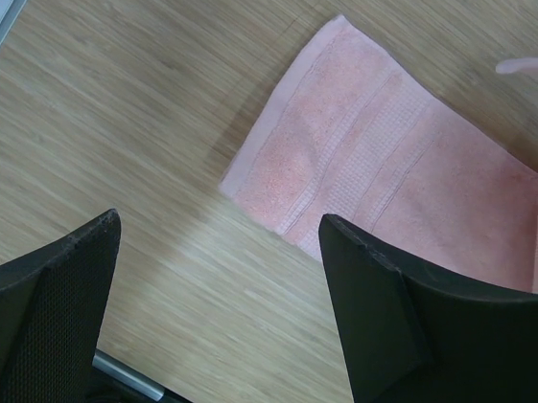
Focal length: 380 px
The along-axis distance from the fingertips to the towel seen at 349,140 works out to 14.3 centimeters.
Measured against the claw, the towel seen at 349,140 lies right.
